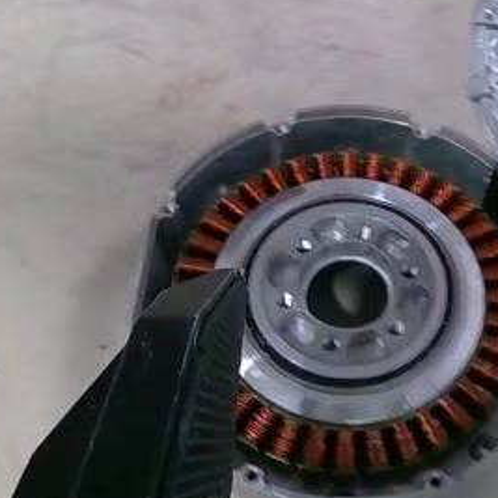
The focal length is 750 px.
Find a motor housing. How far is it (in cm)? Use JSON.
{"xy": [344, 312], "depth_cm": 16.5}
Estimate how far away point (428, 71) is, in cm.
22.8
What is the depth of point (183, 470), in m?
0.07
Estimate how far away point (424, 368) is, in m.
0.15
